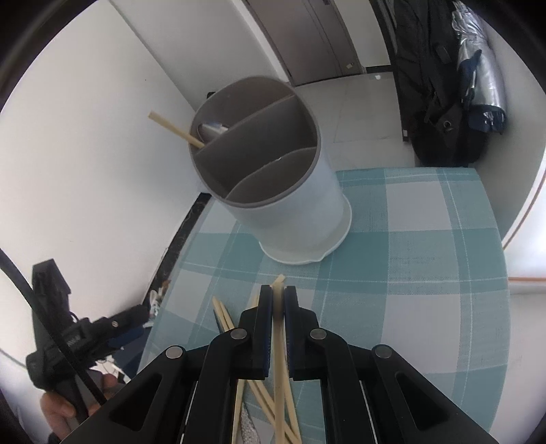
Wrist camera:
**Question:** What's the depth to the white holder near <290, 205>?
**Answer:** 152 mm

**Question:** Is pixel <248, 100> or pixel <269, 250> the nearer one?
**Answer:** pixel <248, 100>

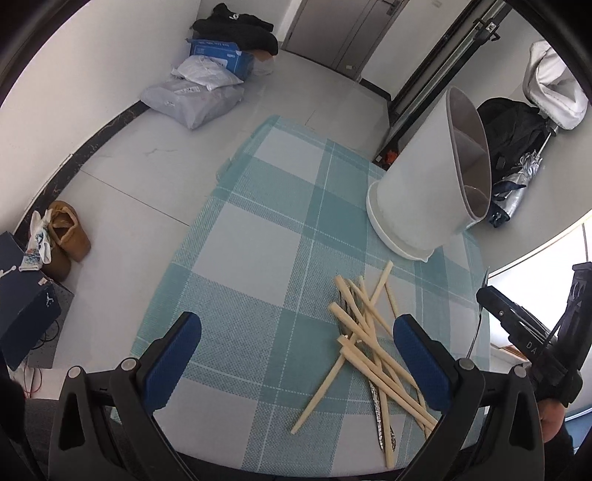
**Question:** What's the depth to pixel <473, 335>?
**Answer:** 238 mm

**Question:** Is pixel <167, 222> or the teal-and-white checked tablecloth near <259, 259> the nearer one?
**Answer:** the teal-and-white checked tablecloth near <259, 259>

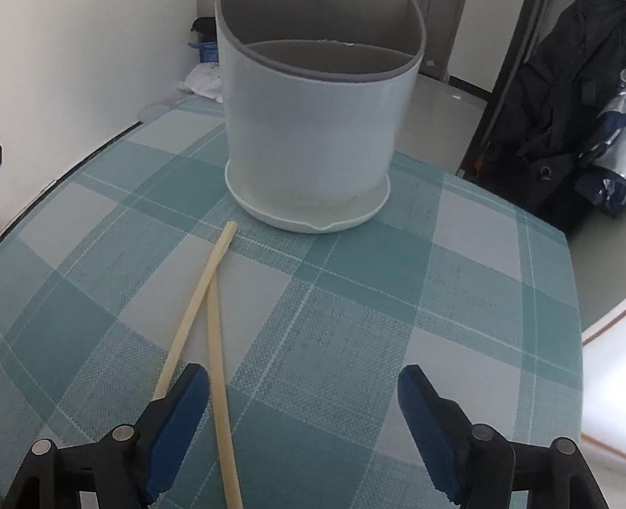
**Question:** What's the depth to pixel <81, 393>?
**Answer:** 110 mm

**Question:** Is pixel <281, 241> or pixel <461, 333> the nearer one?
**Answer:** pixel <461, 333>

